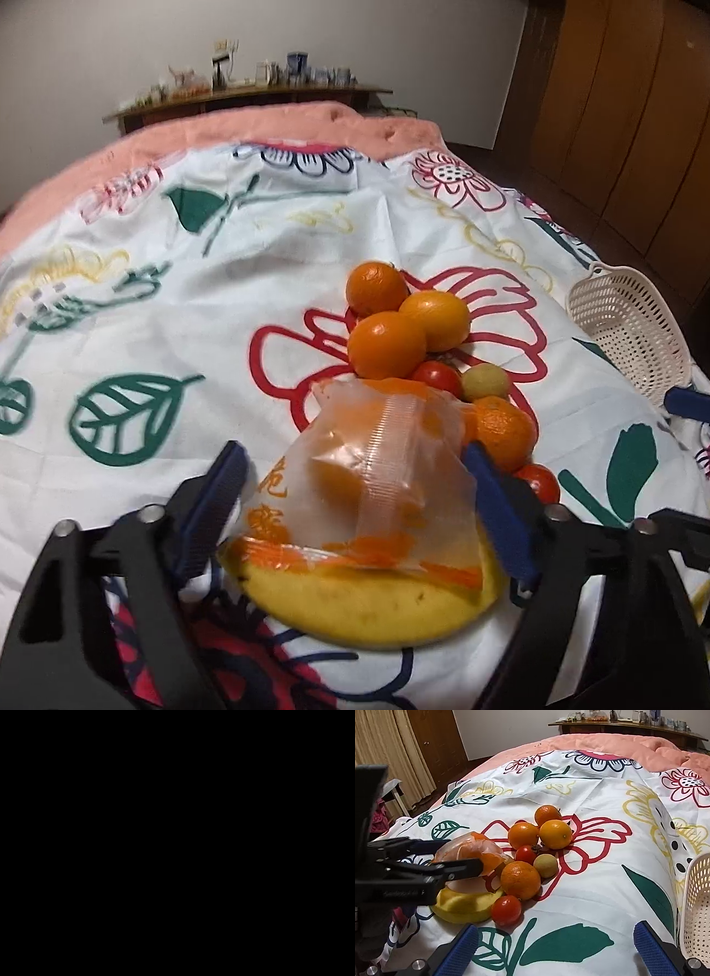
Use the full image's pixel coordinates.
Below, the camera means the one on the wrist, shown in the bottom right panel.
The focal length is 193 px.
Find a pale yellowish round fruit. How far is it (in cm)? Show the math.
Location: (546, 866)
Endpoints: (539, 855), (554, 875)
Apparent size = √((554 - 539)² + (875 - 855)²) = 25 px
True size ≈ 2.7 cm
Distance = focal length × true size / apparent size = 193 × 2.7 / 25 = 20.8 cm
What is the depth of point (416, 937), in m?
0.154
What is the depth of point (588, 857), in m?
0.204
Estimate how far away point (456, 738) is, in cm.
278.7
